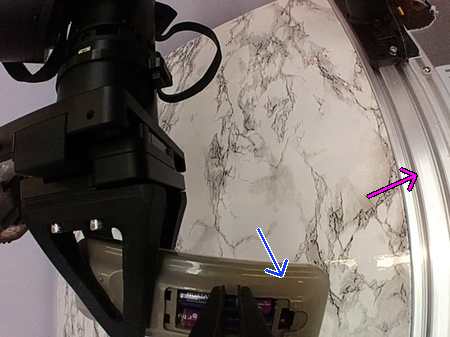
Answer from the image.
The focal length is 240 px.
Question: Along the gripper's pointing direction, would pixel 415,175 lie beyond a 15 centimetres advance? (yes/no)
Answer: no

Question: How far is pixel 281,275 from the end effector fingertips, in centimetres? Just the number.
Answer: 2.4

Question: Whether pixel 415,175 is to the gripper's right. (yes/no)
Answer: yes

